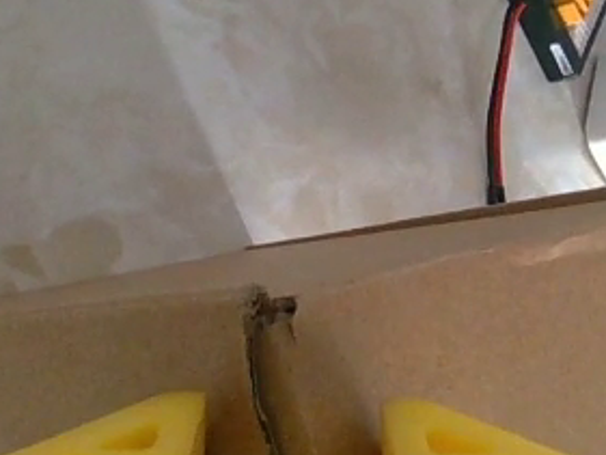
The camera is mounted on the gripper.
is the box located at (516, 322) further away than 3 inches from cam
(Y/N) Y
distance camera the surface at (548, 393) ~5 inches
Looking at this photo, what's the depth of the surface at (14, 214)? ~9 inches
